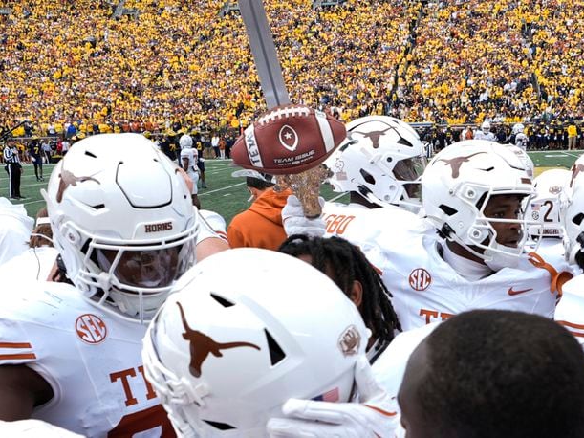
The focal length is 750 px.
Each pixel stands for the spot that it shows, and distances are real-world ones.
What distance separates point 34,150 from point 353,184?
61.6ft

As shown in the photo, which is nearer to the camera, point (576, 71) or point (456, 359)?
point (456, 359)

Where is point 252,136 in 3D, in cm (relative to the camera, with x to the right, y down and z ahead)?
(-16, -35, 315)

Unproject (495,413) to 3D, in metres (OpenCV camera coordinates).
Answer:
(0.29, 0.27, 1.04)

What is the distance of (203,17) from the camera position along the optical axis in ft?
125

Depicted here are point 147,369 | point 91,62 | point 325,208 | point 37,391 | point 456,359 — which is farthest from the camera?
point 91,62

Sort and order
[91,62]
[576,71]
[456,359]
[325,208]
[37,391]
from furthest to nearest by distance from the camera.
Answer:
1. [91,62]
2. [576,71]
3. [325,208]
4. [37,391]
5. [456,359]

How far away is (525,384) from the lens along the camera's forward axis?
3.41 feet

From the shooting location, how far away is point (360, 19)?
116 feet

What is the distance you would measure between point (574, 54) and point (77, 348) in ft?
100

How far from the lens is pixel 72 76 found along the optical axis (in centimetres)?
3546

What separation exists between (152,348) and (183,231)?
72cm

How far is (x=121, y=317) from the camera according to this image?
213 cm

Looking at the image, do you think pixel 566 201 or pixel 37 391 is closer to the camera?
pixel 37 391

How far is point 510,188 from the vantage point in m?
2.93

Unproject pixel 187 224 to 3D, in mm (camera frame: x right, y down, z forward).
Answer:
(-311, 16, 2241)

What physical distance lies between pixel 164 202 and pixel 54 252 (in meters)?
1.14

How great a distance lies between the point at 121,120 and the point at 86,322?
30.3 m

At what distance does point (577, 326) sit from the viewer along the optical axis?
2113mm

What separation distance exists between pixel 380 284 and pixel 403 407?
1.35 metres

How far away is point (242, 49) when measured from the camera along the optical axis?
116 feet

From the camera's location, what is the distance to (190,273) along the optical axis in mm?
1569
